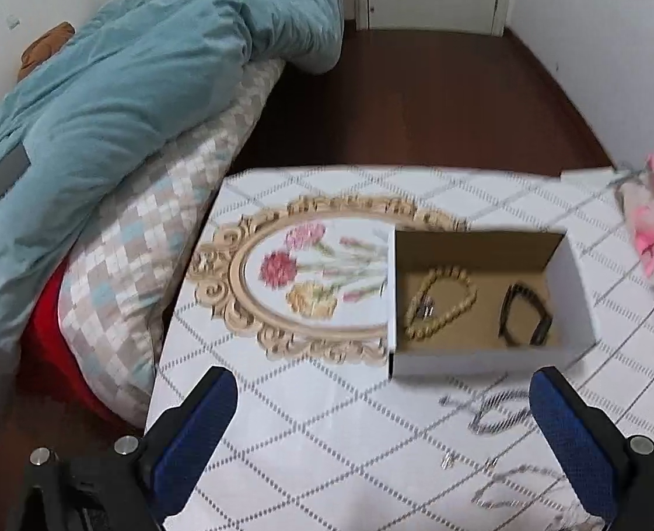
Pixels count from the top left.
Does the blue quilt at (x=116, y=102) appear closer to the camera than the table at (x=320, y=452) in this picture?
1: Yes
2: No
2
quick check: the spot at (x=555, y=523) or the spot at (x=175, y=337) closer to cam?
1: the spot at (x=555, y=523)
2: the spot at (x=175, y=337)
1
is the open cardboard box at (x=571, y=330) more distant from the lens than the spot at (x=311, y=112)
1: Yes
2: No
2
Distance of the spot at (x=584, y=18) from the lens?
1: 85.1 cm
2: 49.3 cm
1
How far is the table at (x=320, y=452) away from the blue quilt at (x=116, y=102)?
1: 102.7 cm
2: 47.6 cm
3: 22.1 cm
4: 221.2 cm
2
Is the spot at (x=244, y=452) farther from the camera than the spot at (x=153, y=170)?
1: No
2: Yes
1
